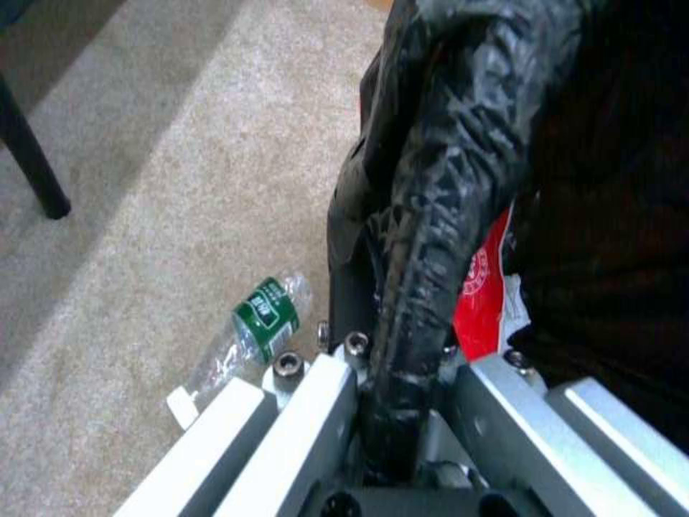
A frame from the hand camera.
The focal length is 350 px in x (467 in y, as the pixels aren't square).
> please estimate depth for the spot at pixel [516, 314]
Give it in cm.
Roughly 29.6cm.
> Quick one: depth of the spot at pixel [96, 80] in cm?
Looks like 51.9cm.
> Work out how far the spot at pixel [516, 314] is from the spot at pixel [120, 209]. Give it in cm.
Estimated: 47.0cm.
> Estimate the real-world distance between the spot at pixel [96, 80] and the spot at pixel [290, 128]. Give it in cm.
Roughly 29.0cm in a straight line.
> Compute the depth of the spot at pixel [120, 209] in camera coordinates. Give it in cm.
Roughly 45.3cm.
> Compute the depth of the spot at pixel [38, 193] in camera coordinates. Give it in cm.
Maybe 39.6cm.
